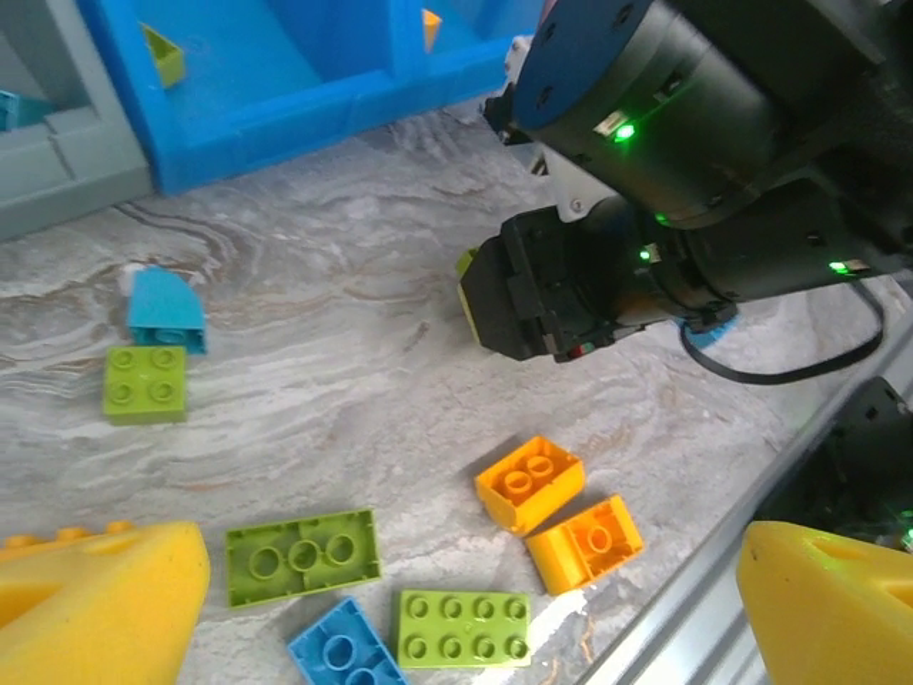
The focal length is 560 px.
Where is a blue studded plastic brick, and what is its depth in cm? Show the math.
Pixel: (166, 314)
Endpoints: (164, 344), (176, 274)
Span in pixels = sqrt((176 - 164)^2 + (344 - 274)^2) = 71 px
Physical span ≈ 3.3 cm
Depth = focal length * physical span / span in pixels = 560 * 3.3 / 71 = 26.0 cm
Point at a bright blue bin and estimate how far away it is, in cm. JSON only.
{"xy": [290, 77], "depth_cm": 36.9}
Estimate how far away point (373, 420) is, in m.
0.298
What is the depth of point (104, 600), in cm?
7.0
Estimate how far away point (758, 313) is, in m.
0.445
